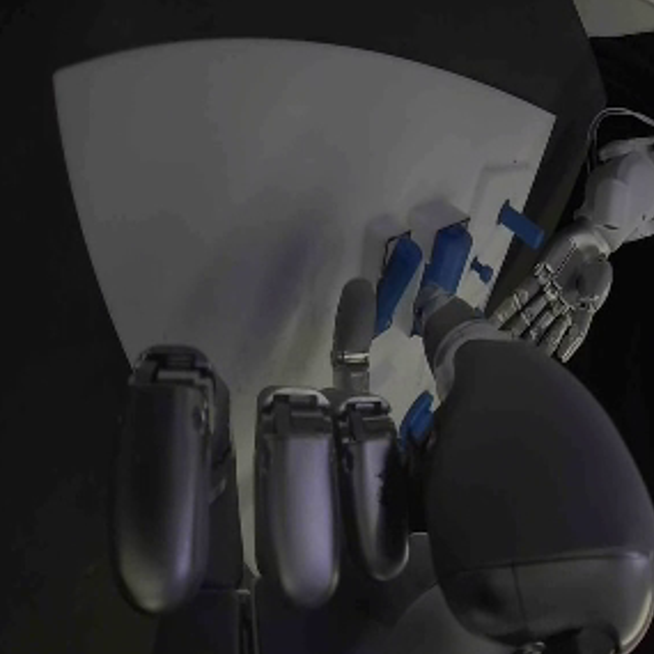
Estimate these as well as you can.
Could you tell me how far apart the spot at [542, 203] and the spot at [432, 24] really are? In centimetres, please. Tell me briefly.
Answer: Estimated: 37.9 centimeters.
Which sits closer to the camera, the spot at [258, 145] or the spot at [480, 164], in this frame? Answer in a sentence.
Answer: That would be the spot at [258, 145].
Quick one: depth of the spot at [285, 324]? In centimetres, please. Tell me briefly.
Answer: Depth: 14.4 centimeters.
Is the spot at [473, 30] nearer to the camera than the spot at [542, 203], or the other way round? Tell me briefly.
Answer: Looks like the spot at [473, 30].
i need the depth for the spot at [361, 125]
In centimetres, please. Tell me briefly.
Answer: Estimated at 11.9 centimeters.
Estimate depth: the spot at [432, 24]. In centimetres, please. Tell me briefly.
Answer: Somewhere near 11.3 centimeters.
